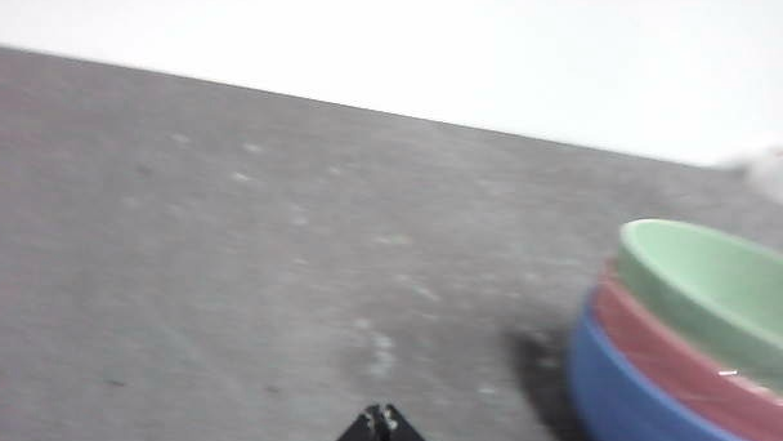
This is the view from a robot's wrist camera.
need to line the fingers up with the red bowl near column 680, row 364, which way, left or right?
Right.
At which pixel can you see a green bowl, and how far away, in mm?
column 714, row 283, 354mm
